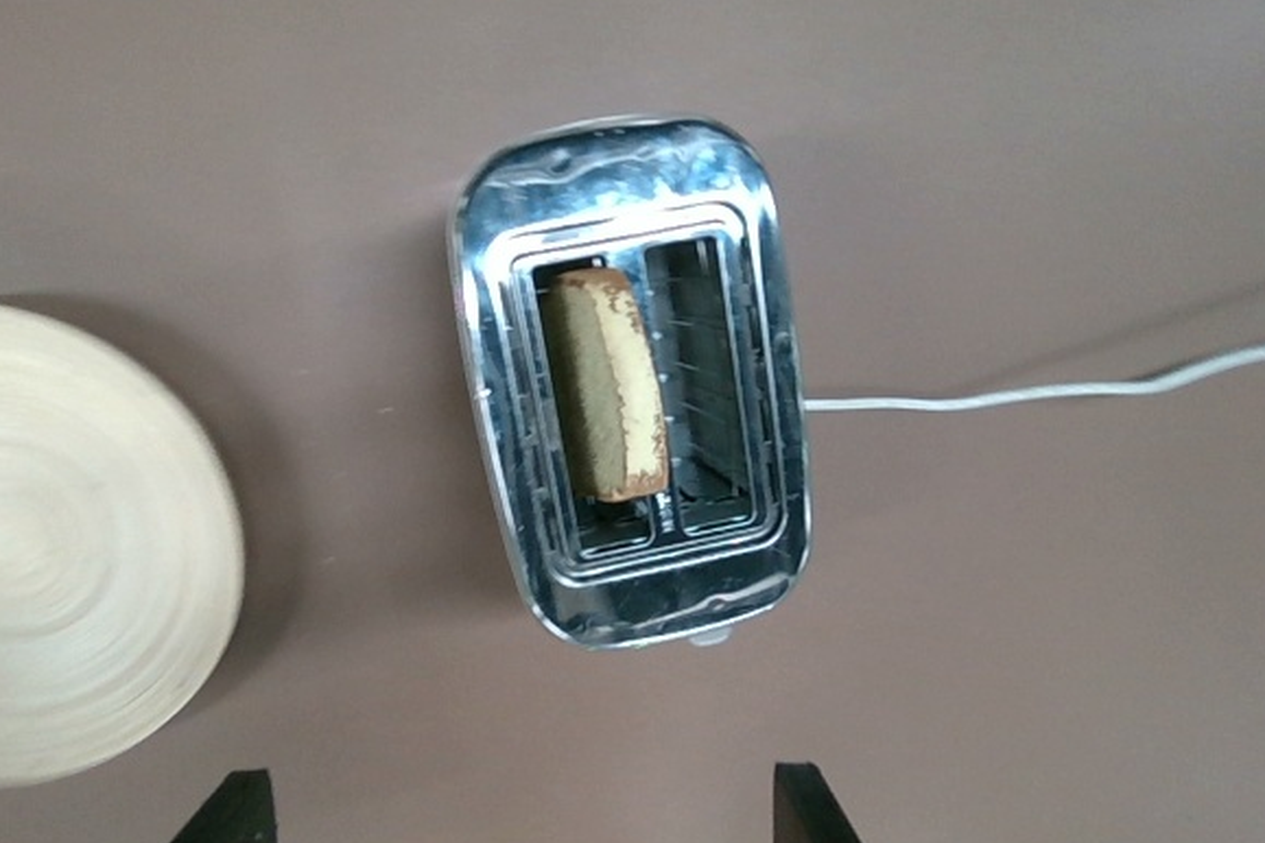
If the round light-wood plate at (33, 538) were slid sideways to the nearer side edge of the photo, which edge would it reach, right or left?

left

In a top-bottom mirrored copy of this photo, which side shows the round light-wood plate at (33, 538), right or left?

left

